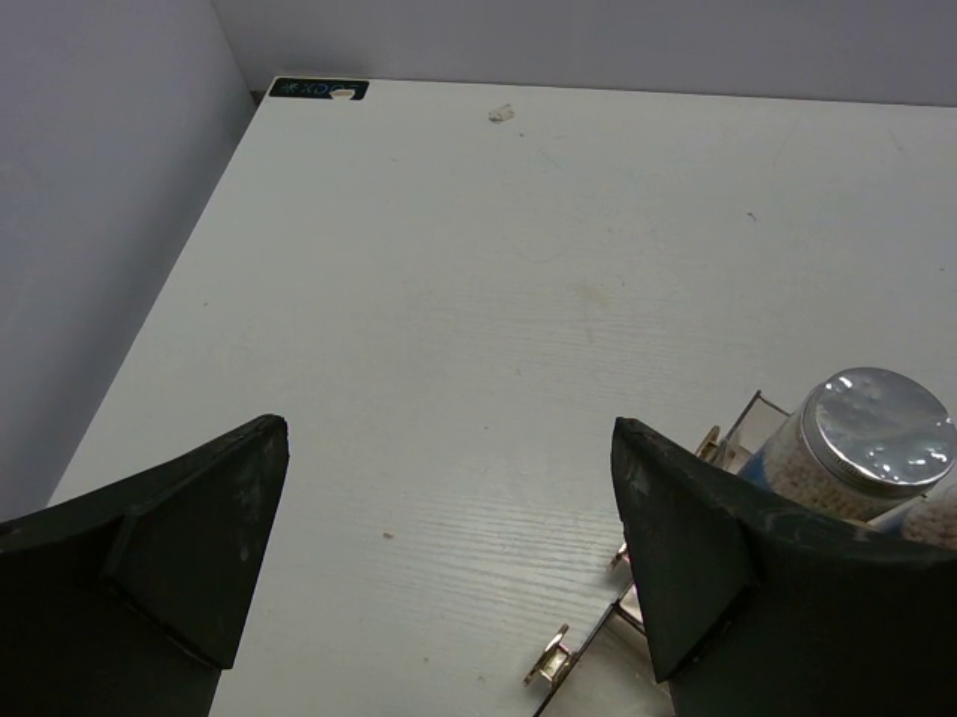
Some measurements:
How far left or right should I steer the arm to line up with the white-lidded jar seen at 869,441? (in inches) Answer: 6.8 right
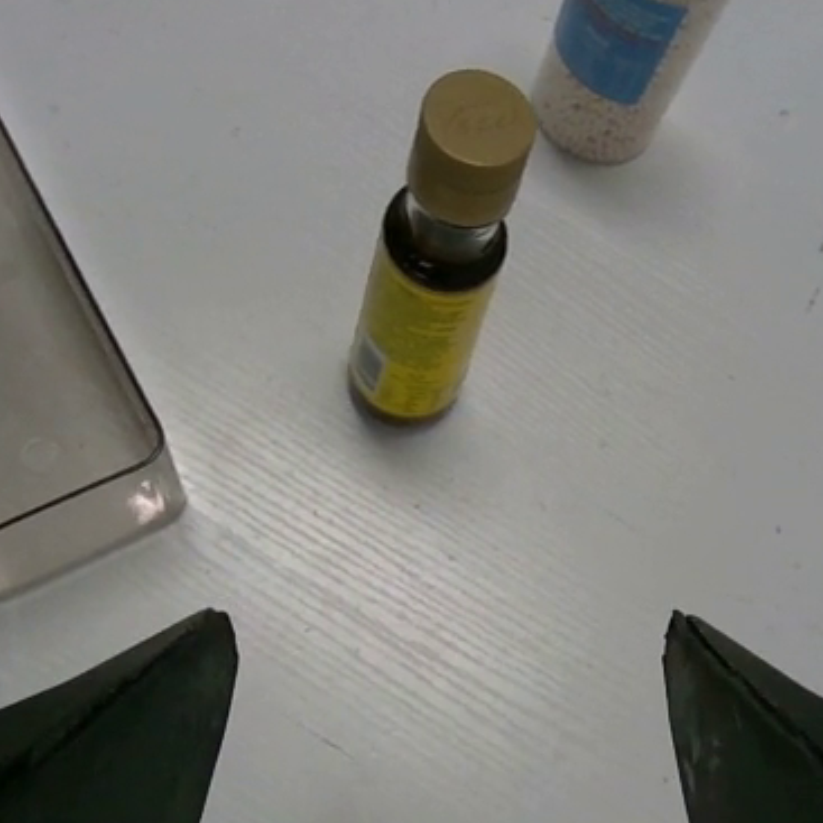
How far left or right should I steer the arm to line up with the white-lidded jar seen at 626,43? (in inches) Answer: 2.3 right
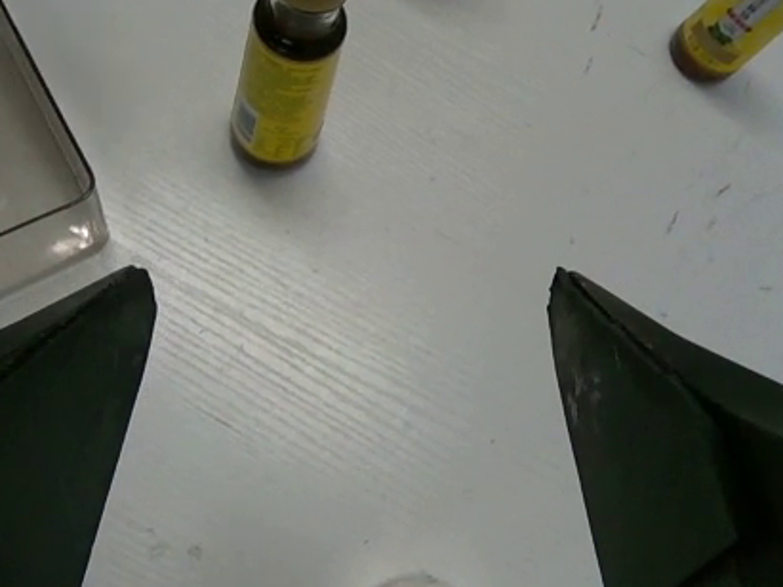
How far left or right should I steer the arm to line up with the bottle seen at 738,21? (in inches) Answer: 8.0 right
